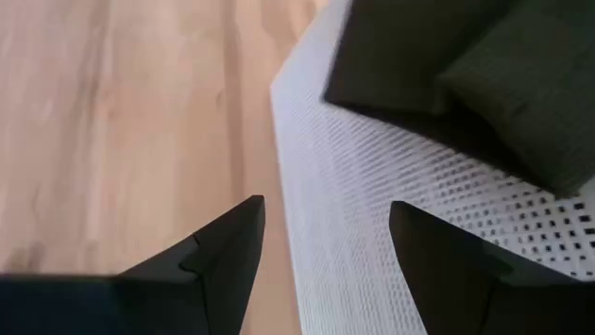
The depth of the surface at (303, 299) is 23.6 cm.
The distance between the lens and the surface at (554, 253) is 10.5 cm.
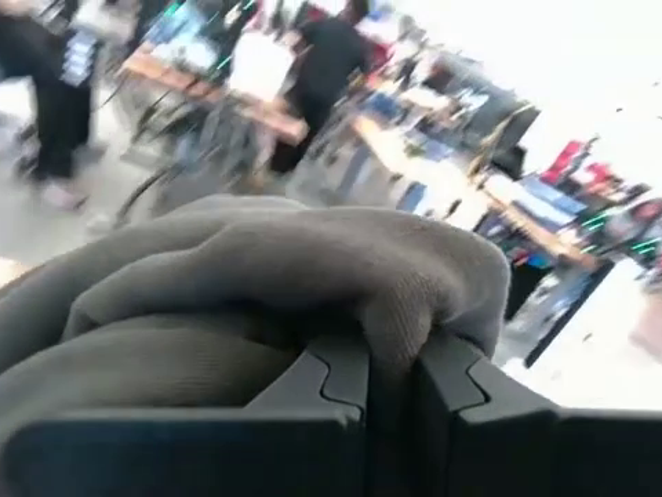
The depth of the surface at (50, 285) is 10.5 cm.
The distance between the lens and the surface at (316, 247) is 8.4 cm.
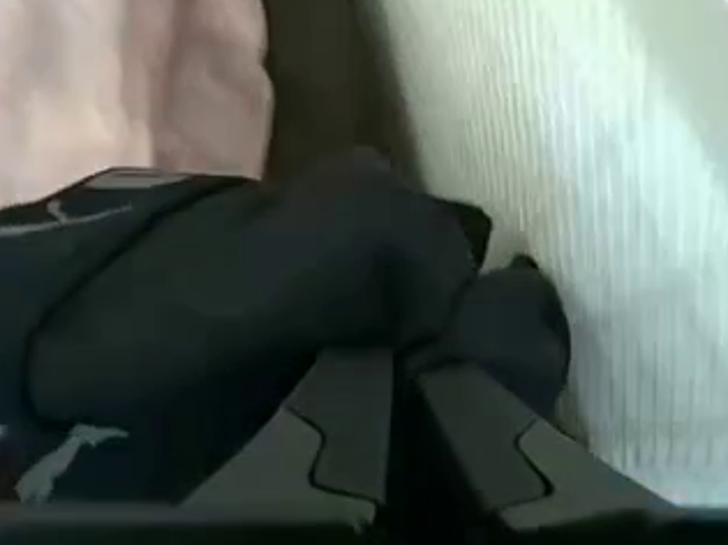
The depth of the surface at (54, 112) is 19.4 cm.
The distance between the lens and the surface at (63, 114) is 19.5 cm.
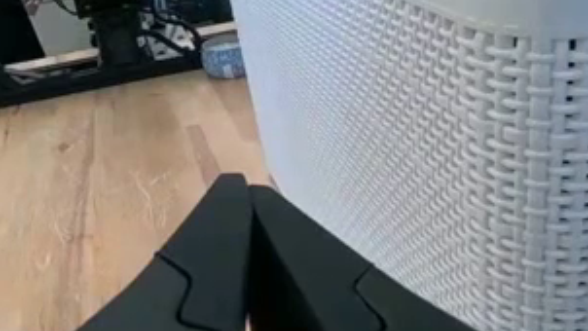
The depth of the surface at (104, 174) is 52.7 cm.
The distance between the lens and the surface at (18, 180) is 53.0 cm.
